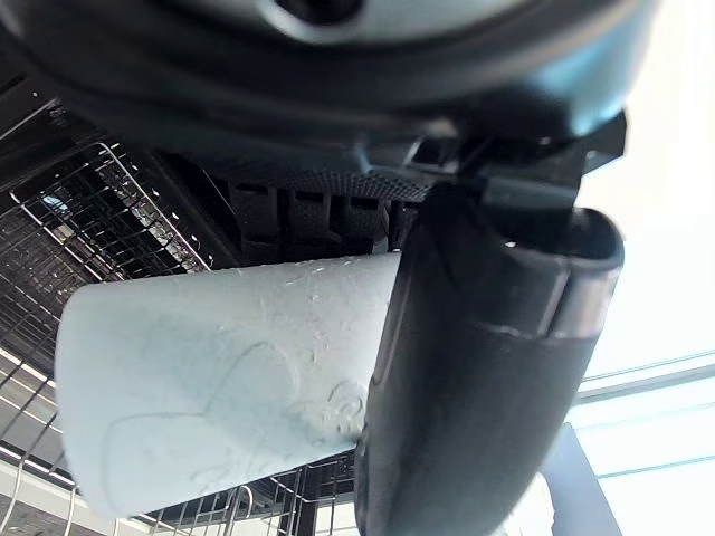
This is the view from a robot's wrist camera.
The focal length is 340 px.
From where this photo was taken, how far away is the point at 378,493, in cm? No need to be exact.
7cm or so.
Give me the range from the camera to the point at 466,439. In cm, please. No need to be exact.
Maybe 6cm.
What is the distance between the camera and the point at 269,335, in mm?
The point at 269,335 sits about 87mm away.
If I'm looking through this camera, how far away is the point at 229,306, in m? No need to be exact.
Depth: 0.09m.
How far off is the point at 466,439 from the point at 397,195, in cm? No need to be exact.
The distance is about 5cm.
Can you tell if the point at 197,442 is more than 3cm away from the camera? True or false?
true
